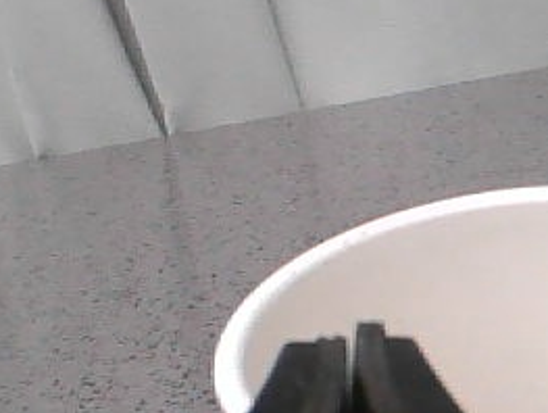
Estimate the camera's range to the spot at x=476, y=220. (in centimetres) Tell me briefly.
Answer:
The distance from the camera to the spot at x=476, y=220 is 20.7 centimetres.
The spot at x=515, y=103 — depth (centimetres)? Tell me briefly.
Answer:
The z-distance from the camera to the spot at x=515, y=103 is 54.9 centimetres.
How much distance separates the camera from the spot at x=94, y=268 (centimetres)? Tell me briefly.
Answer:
The spot at x=94, y=268 sits 47.1 centimetres from the camera.
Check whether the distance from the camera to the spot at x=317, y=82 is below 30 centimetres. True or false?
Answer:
False.
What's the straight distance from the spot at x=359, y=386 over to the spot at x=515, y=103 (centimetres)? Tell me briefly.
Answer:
As the crow flies, the spot at x=359, y=386 to the spot at x=515, y=103 is 46.2 centimetres.
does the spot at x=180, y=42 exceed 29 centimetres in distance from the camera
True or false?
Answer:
True.
